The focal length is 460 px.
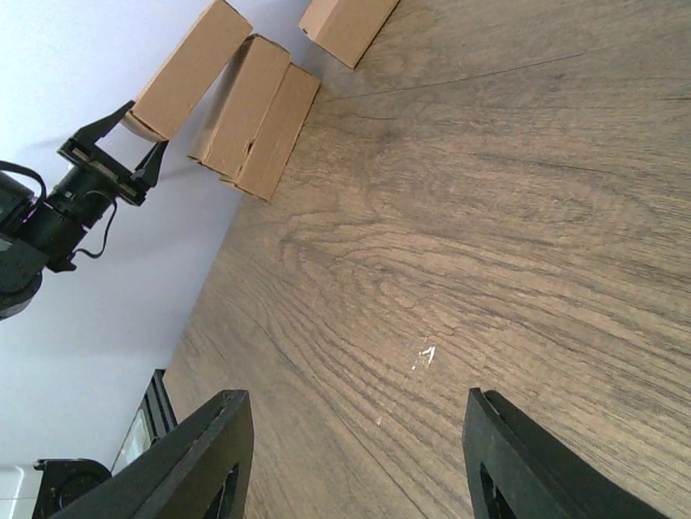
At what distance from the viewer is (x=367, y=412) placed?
33.9 centimetres

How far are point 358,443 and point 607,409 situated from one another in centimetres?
17.9

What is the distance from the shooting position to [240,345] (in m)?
0.550

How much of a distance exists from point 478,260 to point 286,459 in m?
0.241

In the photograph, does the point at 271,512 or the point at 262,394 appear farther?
the point at 262,394

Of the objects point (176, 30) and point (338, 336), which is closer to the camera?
point (338, 336)

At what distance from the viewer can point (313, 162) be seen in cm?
56.3

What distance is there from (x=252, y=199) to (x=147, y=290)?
0.246 m

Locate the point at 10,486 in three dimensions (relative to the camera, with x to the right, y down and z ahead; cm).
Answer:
(-31.2, 21.1, 43.3)

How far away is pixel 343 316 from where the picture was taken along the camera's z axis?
15.91 inches

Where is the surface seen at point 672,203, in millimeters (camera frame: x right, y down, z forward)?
(158, -27, 218)

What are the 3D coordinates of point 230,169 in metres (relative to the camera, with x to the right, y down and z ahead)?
(-0.150, -0.117, 0.601)

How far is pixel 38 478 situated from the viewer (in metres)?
0.446

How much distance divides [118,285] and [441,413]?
0.622m

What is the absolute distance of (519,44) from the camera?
342 millimetres

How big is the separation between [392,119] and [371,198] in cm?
8.4

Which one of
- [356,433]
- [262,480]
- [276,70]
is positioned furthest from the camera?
[276,70]

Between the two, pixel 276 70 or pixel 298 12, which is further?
pixel 298 12

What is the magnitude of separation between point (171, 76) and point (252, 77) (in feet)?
0.324

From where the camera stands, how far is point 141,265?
75.0 cm

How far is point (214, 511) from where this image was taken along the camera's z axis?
8.2 centimetres

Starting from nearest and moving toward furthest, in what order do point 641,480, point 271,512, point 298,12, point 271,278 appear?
point 641,480 → point 271,512 → point 271,278 → point 298,12

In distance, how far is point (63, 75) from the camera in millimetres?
643
